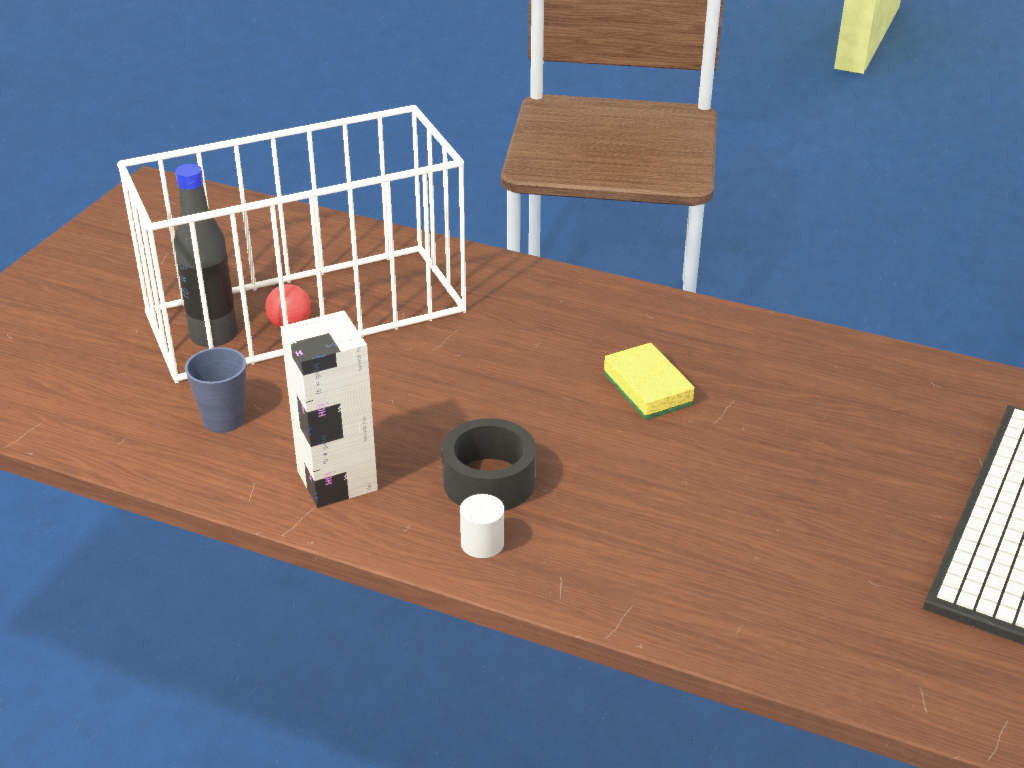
Prompt: Teleop here, how wide is the roll of tape so I can set the jaws? Report lengths in feet.
Response: About 0.3 feet.

Prompt: Estimate the actual length of the cup. Report lengths in feet.
Response: I'd say 0.3 feet.

Prompt: Can you tell whether the cup is broader than 0.4 feet? Yes or no?
Response: no

